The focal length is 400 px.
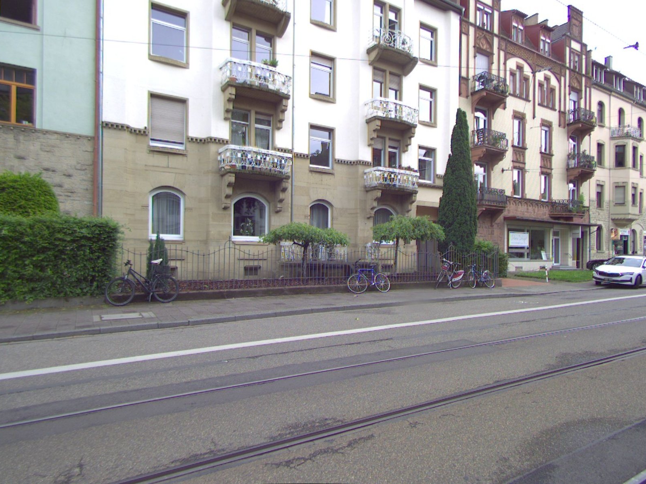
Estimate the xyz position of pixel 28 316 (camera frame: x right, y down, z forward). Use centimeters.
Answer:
(-600, 144, 789)

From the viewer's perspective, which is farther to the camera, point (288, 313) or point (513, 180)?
point (513, 180)

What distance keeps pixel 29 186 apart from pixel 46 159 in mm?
4985

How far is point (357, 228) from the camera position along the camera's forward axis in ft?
68.2

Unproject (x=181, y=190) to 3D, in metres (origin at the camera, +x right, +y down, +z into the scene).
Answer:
(-5.87, -2.06, 16.26)

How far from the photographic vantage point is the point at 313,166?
19.6 meters

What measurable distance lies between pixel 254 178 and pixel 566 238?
27.0 m

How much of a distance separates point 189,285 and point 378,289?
617 cm

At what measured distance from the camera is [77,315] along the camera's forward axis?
26.6 ft

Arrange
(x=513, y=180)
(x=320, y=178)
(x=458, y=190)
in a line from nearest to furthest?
(x=458, y=190) < (x=320, y=178) < (x=513, y=180)

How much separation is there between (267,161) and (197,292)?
799cm

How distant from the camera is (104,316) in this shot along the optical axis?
8058mm

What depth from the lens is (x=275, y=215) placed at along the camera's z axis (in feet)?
59.5

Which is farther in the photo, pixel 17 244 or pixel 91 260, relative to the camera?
pixel 91 260

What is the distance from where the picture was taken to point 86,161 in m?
14.3

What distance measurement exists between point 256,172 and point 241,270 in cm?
406

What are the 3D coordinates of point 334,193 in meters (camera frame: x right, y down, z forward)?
(0.56, -2.38, 20.40)

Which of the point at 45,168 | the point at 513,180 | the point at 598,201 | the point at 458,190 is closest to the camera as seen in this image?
the point at 45,168

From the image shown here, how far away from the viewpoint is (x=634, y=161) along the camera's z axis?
120ft

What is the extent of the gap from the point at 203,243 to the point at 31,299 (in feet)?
26.6

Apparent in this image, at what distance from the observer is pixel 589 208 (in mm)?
34458

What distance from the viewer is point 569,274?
21.9 m

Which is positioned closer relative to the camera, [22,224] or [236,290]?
[22,224]
